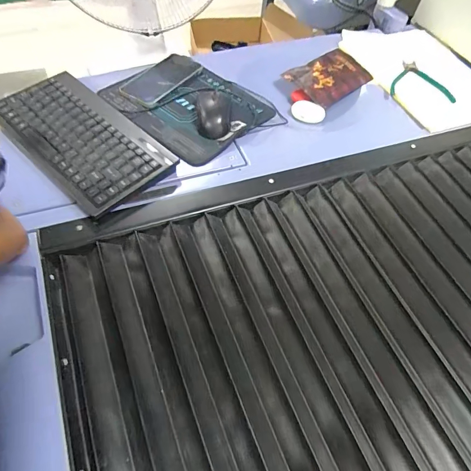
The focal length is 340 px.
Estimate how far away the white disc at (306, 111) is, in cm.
65.1
